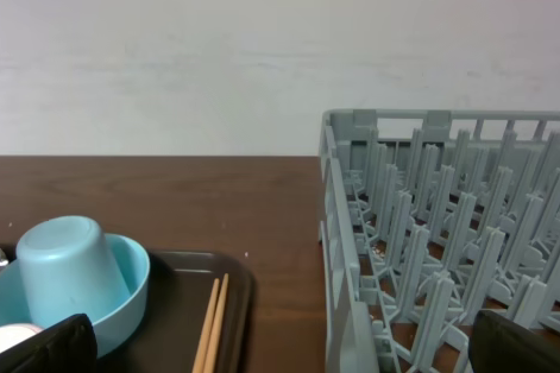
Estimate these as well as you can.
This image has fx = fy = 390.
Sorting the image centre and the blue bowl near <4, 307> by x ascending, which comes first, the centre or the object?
The object.

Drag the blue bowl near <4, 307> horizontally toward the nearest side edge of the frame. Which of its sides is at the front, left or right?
Left.

